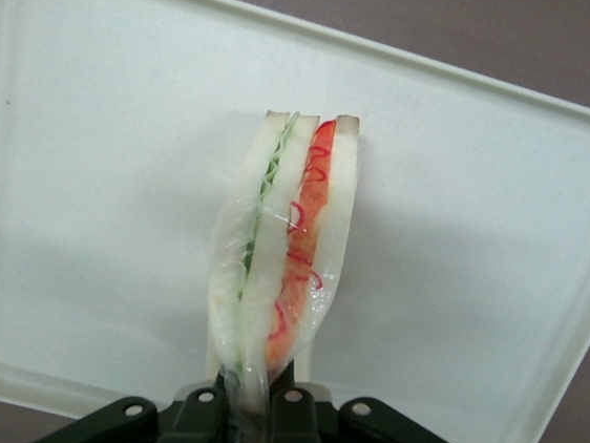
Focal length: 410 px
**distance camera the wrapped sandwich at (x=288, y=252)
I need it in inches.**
Roughly 6 inches.

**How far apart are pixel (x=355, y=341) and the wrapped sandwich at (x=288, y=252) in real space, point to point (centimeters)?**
Roughly 14 centimeters.

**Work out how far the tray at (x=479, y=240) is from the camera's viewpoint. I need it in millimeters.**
Roughly 240 millimeters.

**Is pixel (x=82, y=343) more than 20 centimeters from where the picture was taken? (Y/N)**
Y.

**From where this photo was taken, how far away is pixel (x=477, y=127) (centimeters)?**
Roughly 23 centimeters.

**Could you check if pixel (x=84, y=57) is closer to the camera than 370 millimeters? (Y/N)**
Y.

